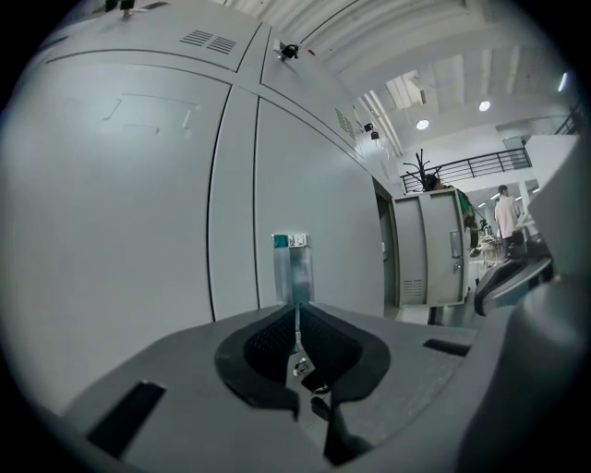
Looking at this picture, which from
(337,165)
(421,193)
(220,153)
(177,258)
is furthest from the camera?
(421,193)

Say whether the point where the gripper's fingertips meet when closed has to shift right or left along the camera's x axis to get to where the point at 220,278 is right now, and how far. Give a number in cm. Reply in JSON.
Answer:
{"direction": "left", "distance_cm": 5.4}

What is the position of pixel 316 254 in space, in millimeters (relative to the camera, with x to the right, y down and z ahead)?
(18, 20, 131)

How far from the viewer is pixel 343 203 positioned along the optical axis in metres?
0.18

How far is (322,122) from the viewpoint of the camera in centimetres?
18.2

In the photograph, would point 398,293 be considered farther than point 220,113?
Yes

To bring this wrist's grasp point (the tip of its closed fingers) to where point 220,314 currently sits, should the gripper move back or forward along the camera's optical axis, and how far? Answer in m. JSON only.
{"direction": "back", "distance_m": 0.040}

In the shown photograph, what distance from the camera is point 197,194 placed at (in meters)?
0.07

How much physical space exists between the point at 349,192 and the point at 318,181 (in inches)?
2.96

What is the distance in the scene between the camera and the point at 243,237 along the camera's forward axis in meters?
0.09

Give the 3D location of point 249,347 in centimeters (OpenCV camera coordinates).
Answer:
(-2.3, 5.5, 5.4)

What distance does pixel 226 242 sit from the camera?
80 millimetres

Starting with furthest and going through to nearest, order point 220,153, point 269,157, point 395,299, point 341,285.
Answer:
point 395,299
point 341,285
point 269,157
point 220,153

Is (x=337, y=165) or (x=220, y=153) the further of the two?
(x=337, y=165)

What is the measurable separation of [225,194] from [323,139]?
0.17 meters

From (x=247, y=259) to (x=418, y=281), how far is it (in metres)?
0.60

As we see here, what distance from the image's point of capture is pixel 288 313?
9.6cm

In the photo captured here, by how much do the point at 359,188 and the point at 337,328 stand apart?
0.751 feet

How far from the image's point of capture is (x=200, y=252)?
0.07m

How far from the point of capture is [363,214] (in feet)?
0.73

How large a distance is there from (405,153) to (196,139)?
7.28 metres

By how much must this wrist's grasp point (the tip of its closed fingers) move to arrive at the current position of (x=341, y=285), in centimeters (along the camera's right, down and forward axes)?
(4.4, 0.8, 4.5)

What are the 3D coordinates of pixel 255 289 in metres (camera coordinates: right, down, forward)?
(-0.028, 0.038, 0.088)

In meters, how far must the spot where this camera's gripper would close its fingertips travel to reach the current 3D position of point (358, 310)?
0.12

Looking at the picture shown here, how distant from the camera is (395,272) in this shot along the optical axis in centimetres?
46.7
